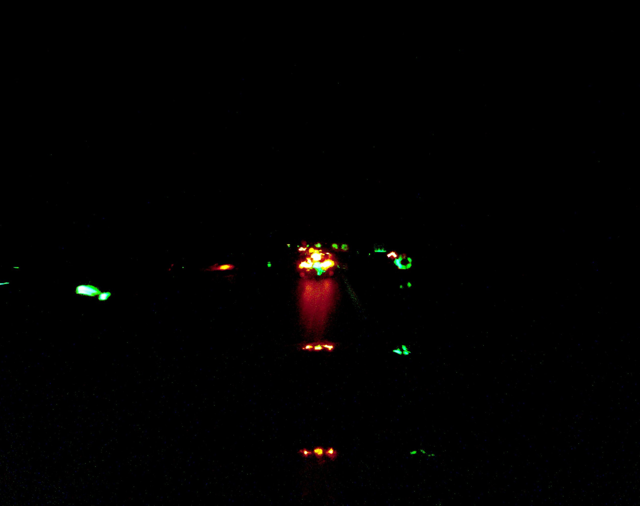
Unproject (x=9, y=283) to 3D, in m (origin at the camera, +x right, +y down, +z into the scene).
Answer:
(-4.23, 0.43, 3.21)

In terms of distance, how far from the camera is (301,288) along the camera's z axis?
10.7 meters

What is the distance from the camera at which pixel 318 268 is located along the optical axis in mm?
14498

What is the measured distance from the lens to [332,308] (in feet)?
22.4

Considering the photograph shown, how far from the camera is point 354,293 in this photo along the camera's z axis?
348 inches

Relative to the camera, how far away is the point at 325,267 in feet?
47.5

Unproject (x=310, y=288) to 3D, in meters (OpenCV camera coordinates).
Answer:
(-0.60, 1.60, 10.43)

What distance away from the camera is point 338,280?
43.0ft

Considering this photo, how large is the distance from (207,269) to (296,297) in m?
3.28

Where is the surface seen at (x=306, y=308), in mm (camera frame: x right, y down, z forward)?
(-523, 1587, 6782)

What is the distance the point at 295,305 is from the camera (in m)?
7.04

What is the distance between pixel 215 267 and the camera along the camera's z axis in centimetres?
887

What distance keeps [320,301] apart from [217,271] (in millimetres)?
4404

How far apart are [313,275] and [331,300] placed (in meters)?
6.79

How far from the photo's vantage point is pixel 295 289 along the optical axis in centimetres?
1041
